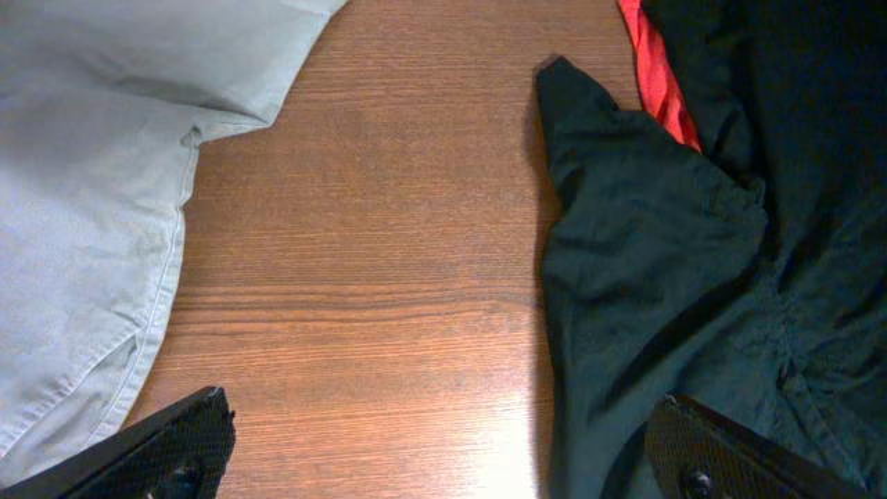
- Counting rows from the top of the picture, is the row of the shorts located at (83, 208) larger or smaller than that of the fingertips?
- The row number is smaller for the shorts located at (83, 208).
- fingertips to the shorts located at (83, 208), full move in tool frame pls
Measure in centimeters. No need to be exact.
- Shift 27 centimeters to the left, 4 centimeters down and 24 centimeters forward.
